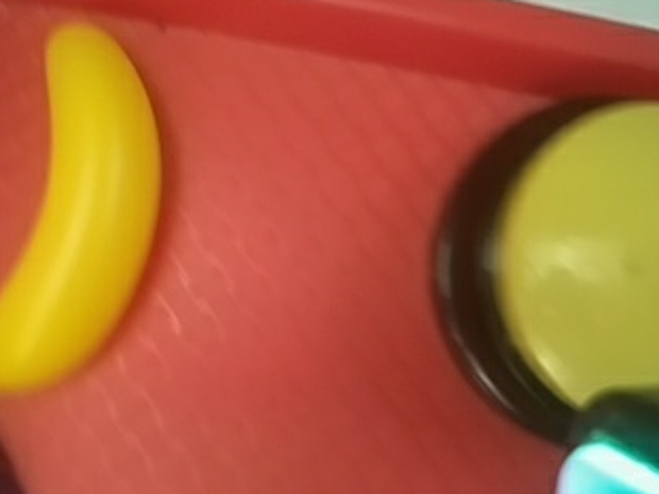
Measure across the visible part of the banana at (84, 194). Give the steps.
True span ≈ 8.2 cm
Edge pixels: (22, 393), (127, 57)
Span in pixels = √((127 − 22)² + (393 − 57)²) = 352 px
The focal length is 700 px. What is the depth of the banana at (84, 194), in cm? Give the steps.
Distance from the camera = focal length × true span / span in pixels = 700 × 8.2 / 352 = 16.3 cm
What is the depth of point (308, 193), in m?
0.175
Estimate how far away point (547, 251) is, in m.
0.139
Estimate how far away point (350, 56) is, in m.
0.178
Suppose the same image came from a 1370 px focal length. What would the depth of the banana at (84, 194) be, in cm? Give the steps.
Distance from the camera = focal length × true span / span in pixels = 1370 × 8.2 / 352 = 31.9 cm
